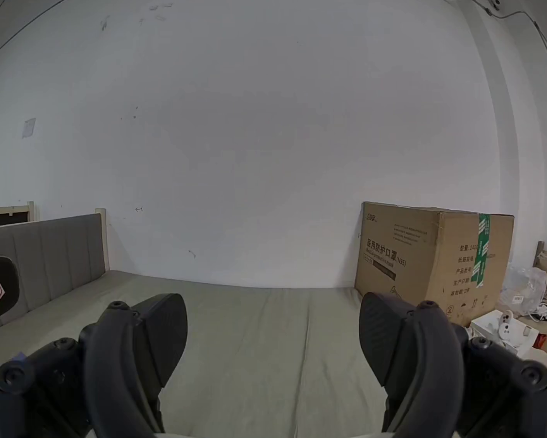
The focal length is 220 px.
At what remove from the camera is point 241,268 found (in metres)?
1.160

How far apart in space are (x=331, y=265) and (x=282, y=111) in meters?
0.879

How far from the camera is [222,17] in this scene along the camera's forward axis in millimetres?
975

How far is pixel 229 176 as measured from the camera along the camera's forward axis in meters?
1.106

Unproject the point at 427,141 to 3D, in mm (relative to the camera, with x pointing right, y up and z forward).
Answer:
(982, 469, 1111)

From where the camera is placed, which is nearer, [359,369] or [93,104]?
[359,369]

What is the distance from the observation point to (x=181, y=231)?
3.689ft

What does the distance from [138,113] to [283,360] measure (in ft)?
4.637

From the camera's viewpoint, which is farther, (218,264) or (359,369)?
(218,264)

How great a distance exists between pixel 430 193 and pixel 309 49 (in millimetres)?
1167

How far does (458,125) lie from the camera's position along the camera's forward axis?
1087mm

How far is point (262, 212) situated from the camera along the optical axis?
44.68 inches

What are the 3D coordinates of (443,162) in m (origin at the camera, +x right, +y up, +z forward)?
(1.119, 0.347, 1.132)

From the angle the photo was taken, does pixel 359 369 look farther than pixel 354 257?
No

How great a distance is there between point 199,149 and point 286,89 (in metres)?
0.578

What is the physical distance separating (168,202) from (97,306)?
64.8 centimetres

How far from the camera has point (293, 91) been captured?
1.062m

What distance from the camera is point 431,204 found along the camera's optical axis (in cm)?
116.9

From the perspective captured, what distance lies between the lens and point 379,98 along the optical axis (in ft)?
3.513

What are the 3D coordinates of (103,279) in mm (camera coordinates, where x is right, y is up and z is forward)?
(-943, -355, 961)

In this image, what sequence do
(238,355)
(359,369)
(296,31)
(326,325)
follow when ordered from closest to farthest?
(359,369) < (238,355) < (326,325) < (296,31)

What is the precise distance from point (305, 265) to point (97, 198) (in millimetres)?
1326

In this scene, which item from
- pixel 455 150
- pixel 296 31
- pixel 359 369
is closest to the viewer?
pixel 359 369
